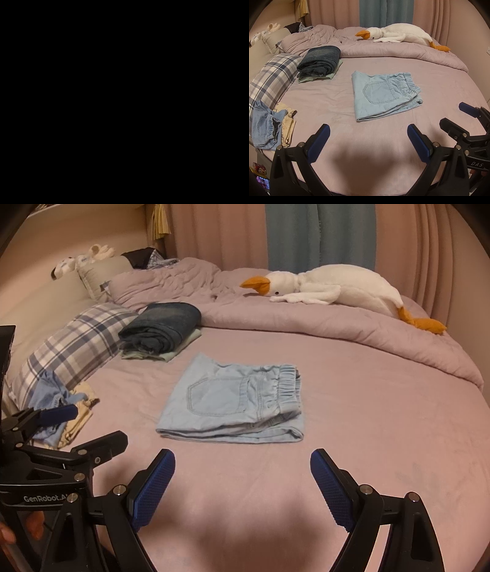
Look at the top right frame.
Q: The plush goose near (399,34) vs the light blue denim pants near (381,95), which is nearer the lens?
A: The light blue denim pants.
Q: The point at (354,105) vs the point at (392,162), which is nearer the lens?
A: The point at (392,162).
Q: The point at (311,97) vs the point at (303,136), which is nearer the lens?
A: The point at (303,136).
Q: The point at (341,156) vs the point at (433,114), which is nearer the lens?
A: The point at (341,156).
Q: Give an estimate of the distance between the light blue denim pants near (381,95) and the point at (303,136). (in centimeters)
A: Around 30.1 cm.
Q: What depth does the camera see the point at (356,101) at? (in centimeters)
A: 28.7 cm from the camera.
Q: how far away is the point at (392,162) from the plush goose near (399,34)
(in centimeters)
A: The distance is about 79.2 cm.
